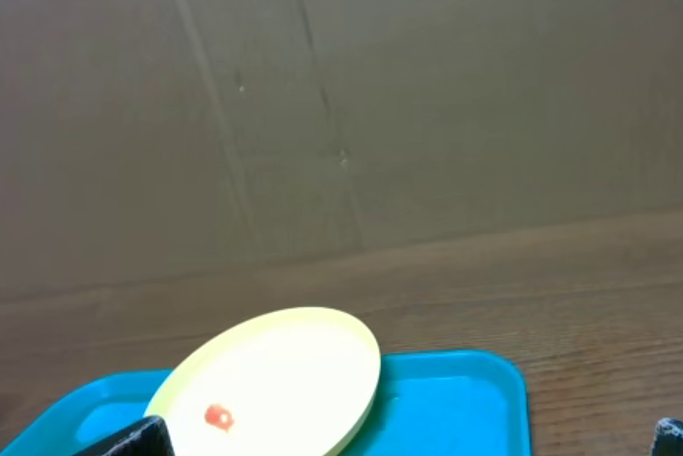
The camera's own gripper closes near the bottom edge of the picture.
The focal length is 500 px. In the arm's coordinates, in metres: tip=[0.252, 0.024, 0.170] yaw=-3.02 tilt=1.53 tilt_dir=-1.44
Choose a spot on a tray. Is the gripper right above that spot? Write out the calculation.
Tray: pixel (448, 418)
Where the gripper would land: below the picture
Gap right in the picture: about -0.009 m
Gap up in the picture: about 0.195 m
Picture right, in the arm's axes = (cos(yaw), sin(yaw)) = (cos(-3.02), sin(-3.02)) = (-0.993, -0.121)
Picture up, in the arm's axes = (-sin(yaw), cos(yaw)) = (0.121, -0.993)
Move = gap right * picture right + gap up * picture up = -0.009 * (-0.993, -0.121) + 0.195 * (0.121, -0.993) = (0.033, -0.193) m
Goal = tip + move = (0.252, 0.024) + (0.033, -0.193) = (0.285, -0.169) m
Length of the move = sqrt(0.033^2 + (-0.193)^2) = 0.196 m
Lined up (within 0.02 m)? 0.196 >= 0.02, so no
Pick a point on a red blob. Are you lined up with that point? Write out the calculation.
Red blob: pixel (217, 415)
Where the gripper would land: below the picture
Gap right in the picture: about -0.190 m
Gap up in the picture: about 0.224 m
Picture right, in the arm's axes = (cos(yaw), sin(yaw)) = (cos(-3.02), sin(-3.02)) = (-0.993, -0.121)
Picture up, in the arm's axes = (-sin(yaw), cos(yaw)) = (0.121, -0.993)
Move = gap right * picture right + gap up * picture up = -0.190 * (-0.993, -0.121) + 0.224 * (0.121, -0.993) = (0.216, -0.199) m
Goal = tip + move = (0.252, 0.024) + (0.216, -0.199) = (0.468, -0.175) m
Length of the move = sqrt(0.216^2 + (-0.199)^2) = 0.294 m
Lined up (within 0.02 m)? 0.294 >= 0.02, so no
